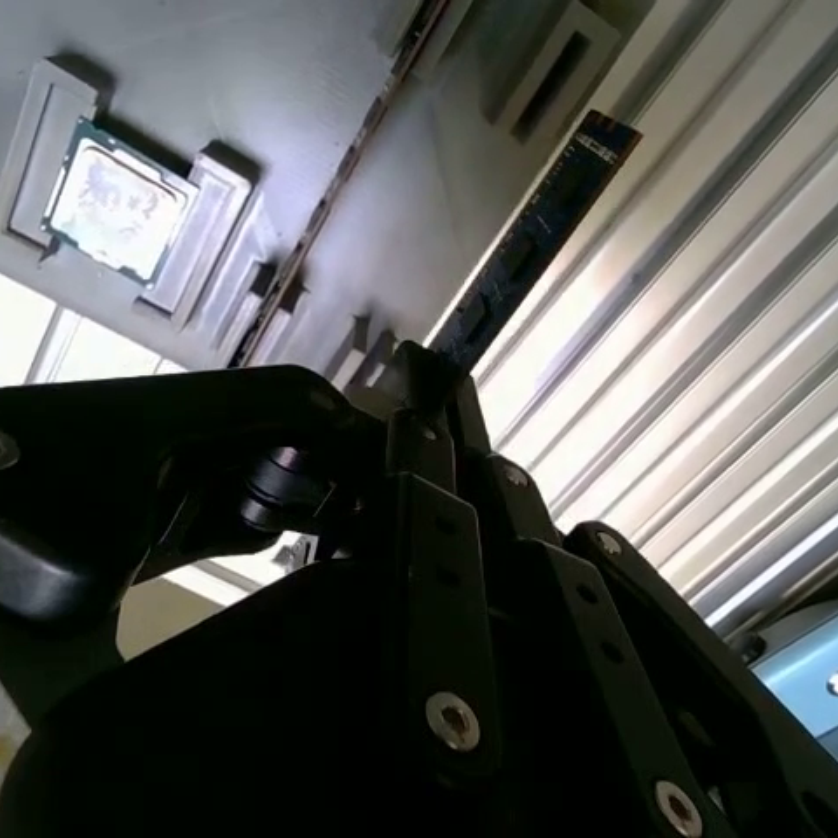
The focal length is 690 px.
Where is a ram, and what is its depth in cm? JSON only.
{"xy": [533, 247], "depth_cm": 13.8}
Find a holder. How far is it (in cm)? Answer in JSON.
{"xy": [213, 217], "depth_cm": 20.9}
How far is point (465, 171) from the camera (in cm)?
21.2
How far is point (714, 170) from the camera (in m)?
0.215
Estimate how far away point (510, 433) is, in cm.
26.6
